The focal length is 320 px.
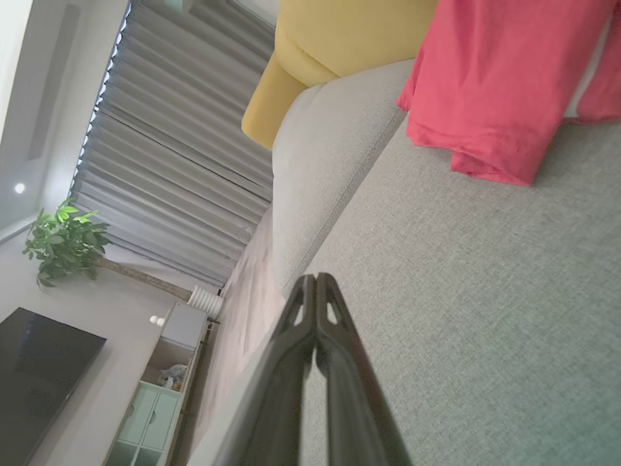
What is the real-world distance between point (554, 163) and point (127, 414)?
8.254ft

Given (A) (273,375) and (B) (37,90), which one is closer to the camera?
(A) (273,375)

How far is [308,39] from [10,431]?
263.2 cm

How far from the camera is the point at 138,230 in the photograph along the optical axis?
12.479 ft

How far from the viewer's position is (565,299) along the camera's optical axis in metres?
0.131

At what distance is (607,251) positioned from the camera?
0.126 metres

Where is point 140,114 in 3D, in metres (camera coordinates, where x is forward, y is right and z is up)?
(3.355, -1.752, 1.211)

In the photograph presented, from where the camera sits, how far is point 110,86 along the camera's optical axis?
127.59 inches

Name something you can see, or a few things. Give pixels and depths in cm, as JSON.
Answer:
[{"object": "pale-green cabinet", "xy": [156, 388], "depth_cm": 218.2}]

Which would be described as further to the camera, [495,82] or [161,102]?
[161,102]

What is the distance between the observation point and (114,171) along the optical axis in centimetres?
353.9

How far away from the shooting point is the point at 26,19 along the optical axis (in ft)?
7.661

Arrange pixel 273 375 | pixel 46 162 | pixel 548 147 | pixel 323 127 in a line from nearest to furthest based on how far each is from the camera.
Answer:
pixel 273 375 < pixel 548 147 < pixel 323 127 < pixel 46 162

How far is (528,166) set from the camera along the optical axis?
16.2 cm

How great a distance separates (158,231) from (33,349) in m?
1.850

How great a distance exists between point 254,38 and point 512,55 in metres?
3.563

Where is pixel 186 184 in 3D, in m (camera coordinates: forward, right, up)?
(3.653, -1.398, 0.547)

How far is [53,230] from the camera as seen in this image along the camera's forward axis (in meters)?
2.919
